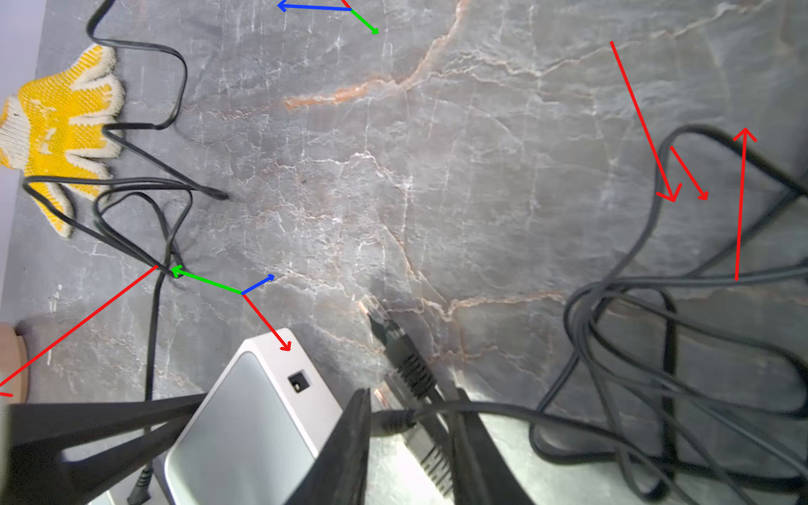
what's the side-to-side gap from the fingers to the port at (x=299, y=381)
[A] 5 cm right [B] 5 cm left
B

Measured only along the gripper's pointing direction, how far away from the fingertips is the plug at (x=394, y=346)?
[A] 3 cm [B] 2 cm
B

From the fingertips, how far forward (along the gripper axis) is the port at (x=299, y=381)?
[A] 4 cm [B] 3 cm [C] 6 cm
B

